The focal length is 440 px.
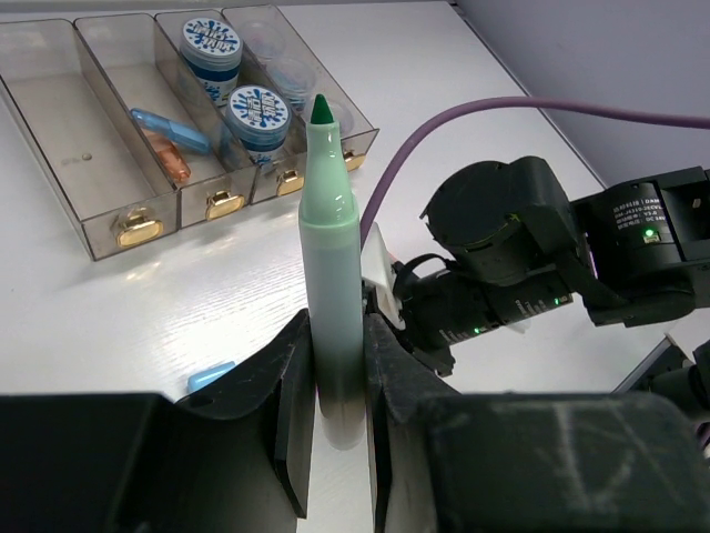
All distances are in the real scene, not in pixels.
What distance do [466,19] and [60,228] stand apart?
2.583 ft

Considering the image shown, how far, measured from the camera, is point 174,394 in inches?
13.98

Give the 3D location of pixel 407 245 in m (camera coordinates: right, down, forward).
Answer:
(0.059, -0.032, 0.513)

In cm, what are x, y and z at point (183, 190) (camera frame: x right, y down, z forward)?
(-14.9, -7.1, 37.0)

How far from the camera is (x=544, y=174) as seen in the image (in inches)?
9.15

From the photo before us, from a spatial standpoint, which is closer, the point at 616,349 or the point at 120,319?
the point at 120,319

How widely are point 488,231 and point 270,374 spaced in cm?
17.1

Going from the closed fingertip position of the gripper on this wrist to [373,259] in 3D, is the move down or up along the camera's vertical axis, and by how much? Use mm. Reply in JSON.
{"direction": "up", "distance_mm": 25}

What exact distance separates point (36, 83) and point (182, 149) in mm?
156

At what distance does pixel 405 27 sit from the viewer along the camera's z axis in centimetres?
73.4

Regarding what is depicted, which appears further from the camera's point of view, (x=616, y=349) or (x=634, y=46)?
(x=634, y=46)

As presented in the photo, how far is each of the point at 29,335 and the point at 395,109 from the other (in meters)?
0.510

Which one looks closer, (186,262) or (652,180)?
(652,180)

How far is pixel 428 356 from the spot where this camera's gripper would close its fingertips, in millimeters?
184

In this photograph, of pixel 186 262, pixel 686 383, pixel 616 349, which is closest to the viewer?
pixel 186 262

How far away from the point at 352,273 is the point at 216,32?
0.468 metres

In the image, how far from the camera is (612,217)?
0.251m

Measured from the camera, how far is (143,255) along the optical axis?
399 mm

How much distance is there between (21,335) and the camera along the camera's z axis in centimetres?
33.5

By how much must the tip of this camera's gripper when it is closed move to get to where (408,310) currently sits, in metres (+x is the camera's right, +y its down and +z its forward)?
(0.043, 0.011, 0.167)

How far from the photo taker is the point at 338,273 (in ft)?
0.339

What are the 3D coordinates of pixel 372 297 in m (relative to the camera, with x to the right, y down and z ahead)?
(0.009, 0.015, 0.280)

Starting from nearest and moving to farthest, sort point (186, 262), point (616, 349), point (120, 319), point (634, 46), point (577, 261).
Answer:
point (577, 261) → point (120, 319) → point (186, 262) → point (616, 349) → point (634, 46)

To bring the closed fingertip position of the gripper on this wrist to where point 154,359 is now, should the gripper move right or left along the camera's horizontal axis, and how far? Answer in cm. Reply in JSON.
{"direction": "left", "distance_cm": 16.4}

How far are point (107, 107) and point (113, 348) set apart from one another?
252mm

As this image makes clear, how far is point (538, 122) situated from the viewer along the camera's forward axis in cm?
74.4

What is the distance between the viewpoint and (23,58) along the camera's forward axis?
421mm
